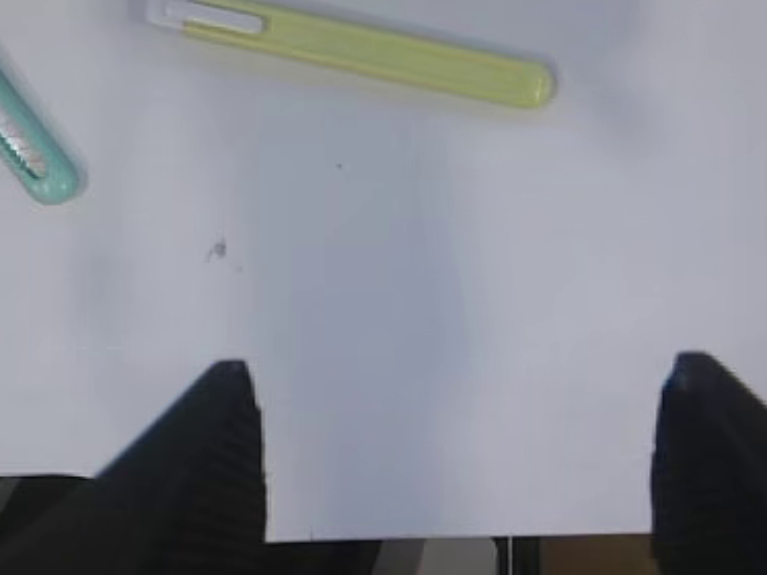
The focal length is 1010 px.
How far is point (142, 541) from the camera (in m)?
0.080
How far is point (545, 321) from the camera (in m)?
0.324
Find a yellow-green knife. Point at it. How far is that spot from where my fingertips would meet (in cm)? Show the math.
Where the fingertips would meet: pixel (450, 386), depth ~ 12.1 cm
Yellow-green knife: pixel (385, 54), depth ~ 31.4 cm
Ahead = object depth - fingertip depth = 31.4 - 12.1 = 19.3 cm
Right of the fingertips ~ -2.2 cm
Down from the fingertips ~ -6.3 cm
Distance = sqrt(ahead**2 + right**2 + down**2) = sqrt(19.3**2 + (-2.2)**2 + (-6.3)**2) = 20.4 cm
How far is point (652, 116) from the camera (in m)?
0.318
